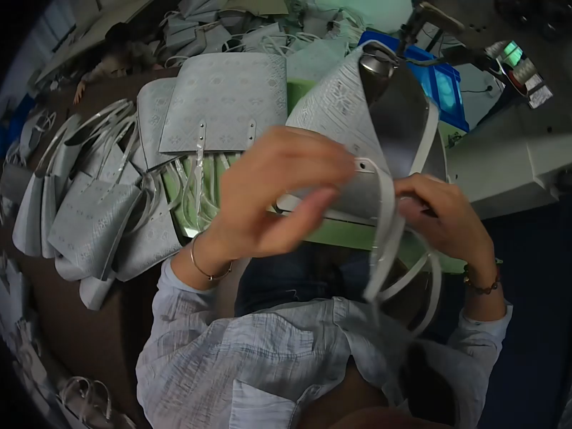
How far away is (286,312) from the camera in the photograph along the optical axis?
26.8 cm

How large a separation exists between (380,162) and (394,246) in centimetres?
9.6

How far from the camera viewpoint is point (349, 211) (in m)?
0.397

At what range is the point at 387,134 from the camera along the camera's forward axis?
0.373 meters

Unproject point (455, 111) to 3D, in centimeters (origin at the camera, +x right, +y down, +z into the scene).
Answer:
(73.1, -46.2, 67.4)

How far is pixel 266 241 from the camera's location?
15.3 cm

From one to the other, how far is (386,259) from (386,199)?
73mm

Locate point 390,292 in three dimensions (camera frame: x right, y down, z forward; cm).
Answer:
(15.1, 11.6, 28.3)

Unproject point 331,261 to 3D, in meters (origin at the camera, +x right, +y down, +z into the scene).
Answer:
(0.139, 0.146, 0.666)

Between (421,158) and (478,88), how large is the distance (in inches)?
50.73

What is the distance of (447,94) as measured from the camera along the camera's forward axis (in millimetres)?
685

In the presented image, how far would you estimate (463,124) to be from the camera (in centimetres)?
66.3

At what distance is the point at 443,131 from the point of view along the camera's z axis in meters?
0.636

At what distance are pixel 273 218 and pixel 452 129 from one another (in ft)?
2.819

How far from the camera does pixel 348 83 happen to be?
0.602 ft

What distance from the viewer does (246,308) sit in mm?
491

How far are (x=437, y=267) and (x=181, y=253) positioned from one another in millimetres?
371
